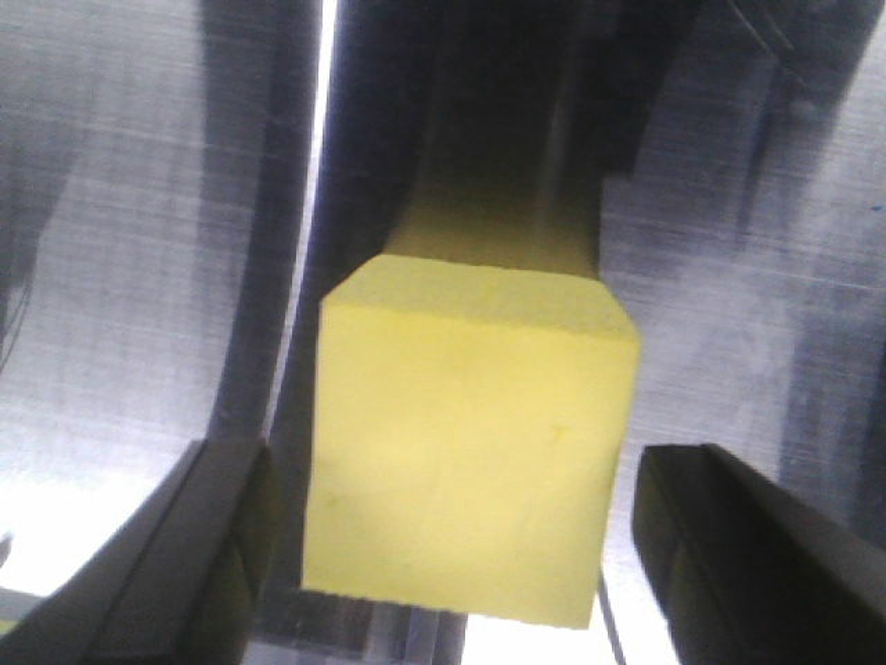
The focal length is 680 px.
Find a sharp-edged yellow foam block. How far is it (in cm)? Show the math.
Position in the image: (475, 384)
Endpoints: (316, 418), (617, 457)
Span in the image = sqrt((617 - 316)**2 + (457 - 418)**2) = 304 px
True span ~ 5.3 cm
Distance from the camera = focal length * true span / span in the image = 680 * 5.3 / 304 = 11.9 cm
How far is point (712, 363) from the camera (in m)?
0.18
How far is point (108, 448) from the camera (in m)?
0.20
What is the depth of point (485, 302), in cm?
13.5
